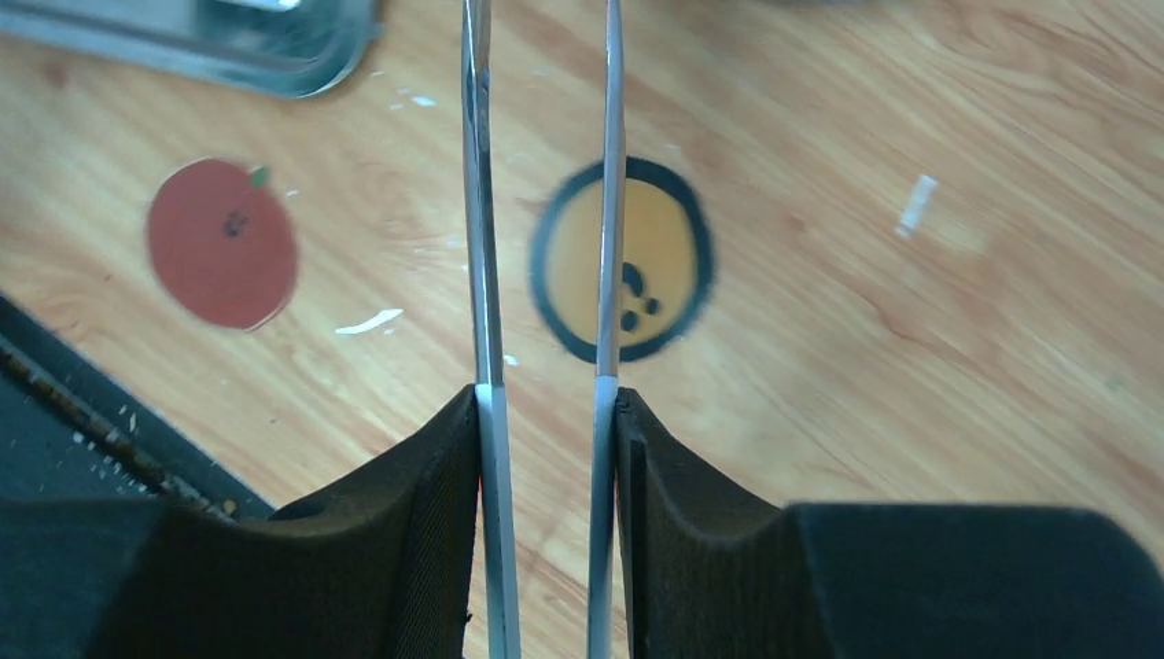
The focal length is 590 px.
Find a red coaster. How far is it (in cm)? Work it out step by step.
Pixel: (224, 254)
Edges: (183, 168), (260, 322)
Apparent size = √((260 - 183)² + (322 - 168)²) = 172 px
True size ≈ 8.6 cm
Distance = focal length × true size / apparent size = 590 × 8.6 / 172 = 29.5 cm
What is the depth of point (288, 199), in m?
0.285
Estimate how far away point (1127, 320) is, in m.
0.236
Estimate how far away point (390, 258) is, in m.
0.280
